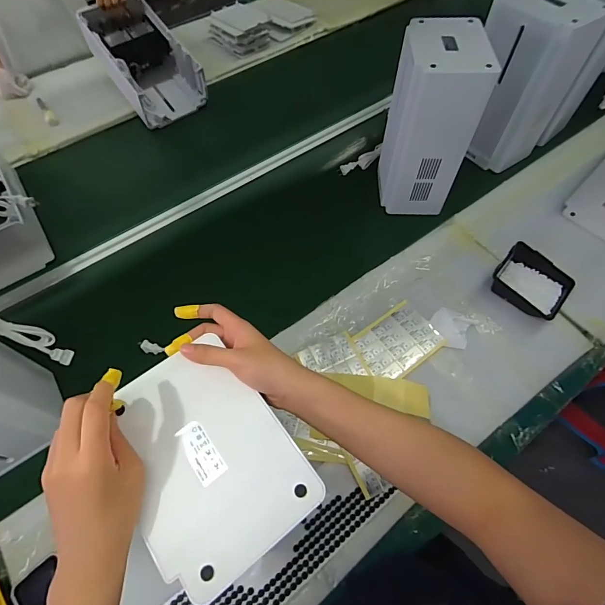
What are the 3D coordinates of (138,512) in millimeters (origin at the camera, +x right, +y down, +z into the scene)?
(-134, 171, 315)

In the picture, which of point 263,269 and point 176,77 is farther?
point 176,77

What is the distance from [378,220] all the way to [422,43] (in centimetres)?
38.8

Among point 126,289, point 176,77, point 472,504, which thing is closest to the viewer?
point 472,504

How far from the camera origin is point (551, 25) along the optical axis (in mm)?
747

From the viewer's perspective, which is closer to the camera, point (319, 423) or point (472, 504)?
point (472, 504)

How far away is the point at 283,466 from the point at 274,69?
5.682ft

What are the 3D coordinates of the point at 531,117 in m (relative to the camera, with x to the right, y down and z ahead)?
(0.535, -0.434, 0.897)

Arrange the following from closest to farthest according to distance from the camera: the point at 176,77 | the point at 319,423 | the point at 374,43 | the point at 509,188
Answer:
the point at 319,423, the point at 509,188, the point at 176,77, the point at 374,43

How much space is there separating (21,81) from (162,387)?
1343 millimetres

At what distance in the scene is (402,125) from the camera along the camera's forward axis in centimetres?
74.9

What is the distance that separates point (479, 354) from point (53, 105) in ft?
4.558

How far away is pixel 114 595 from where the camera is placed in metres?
0.290

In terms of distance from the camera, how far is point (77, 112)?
116.0cm

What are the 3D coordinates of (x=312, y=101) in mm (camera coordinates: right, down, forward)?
(39, -875, 1635)

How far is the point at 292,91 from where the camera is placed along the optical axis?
1.645 meters

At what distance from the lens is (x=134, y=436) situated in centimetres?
35.1

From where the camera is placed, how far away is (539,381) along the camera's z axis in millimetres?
746

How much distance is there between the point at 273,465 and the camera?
0.345 m

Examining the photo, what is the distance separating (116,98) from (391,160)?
942 mm

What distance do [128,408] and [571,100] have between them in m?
1.201

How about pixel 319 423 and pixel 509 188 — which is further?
pixel 509 188

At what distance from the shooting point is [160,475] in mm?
337
